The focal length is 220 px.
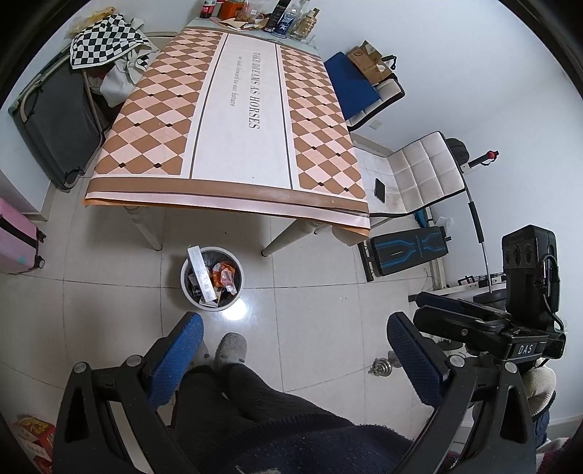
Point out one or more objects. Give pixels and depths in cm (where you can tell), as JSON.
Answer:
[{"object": "checked cloth", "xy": [233, 120], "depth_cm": 48.1}, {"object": "long white box", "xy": [200, 275], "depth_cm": 75.1}, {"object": "white round trash bin", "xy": [189, 290], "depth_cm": 77.5}, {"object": "black suitcase", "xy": [54, 120]}, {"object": "phone", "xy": [379, 189], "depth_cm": 116.0}]

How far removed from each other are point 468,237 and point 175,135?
2.135m

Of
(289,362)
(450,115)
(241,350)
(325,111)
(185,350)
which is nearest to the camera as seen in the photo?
(185,350)

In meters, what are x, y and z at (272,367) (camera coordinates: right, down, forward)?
(-0.094, 0.611, 1.011)

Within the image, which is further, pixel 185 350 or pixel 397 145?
pixel 397 145

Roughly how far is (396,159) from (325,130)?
2.885ft

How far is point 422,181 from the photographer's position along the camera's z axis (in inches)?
43.78

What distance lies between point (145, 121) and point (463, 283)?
212.8 centimetres

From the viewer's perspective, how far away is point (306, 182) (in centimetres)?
51.9

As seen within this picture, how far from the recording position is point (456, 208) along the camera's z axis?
160.1 centimetres

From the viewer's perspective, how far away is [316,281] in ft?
4.122

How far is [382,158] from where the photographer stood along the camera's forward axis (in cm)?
128.7

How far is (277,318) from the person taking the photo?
1101mm

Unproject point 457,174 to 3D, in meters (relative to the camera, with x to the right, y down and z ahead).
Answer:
(0.899, -0.385, 0.917)

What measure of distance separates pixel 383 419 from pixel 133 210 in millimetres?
1902

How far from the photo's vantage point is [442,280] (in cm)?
165.1

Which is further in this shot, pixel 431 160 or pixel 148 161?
pixel 431 160

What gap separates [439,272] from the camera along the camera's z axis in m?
1.676
